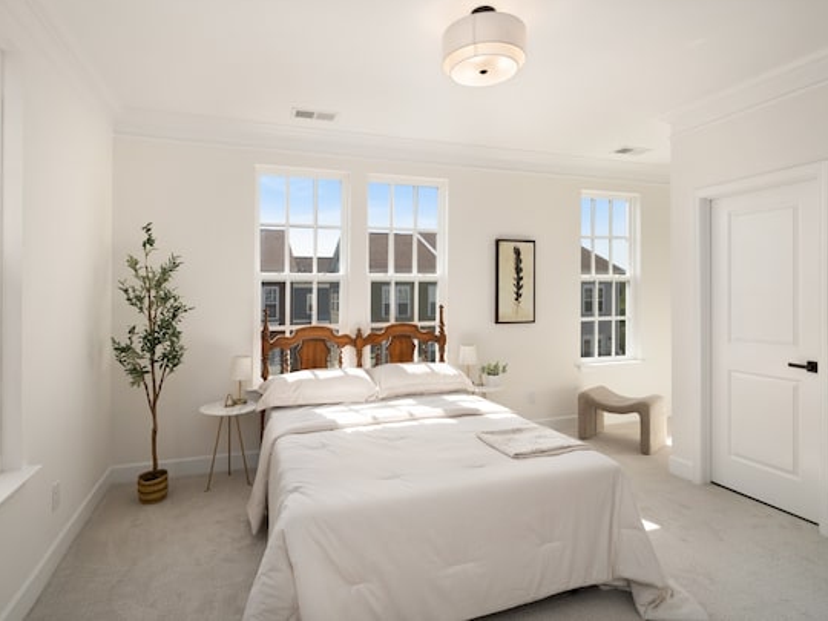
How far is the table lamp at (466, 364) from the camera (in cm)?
424.2
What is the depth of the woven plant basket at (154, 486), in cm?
323.2
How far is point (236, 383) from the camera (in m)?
3.557
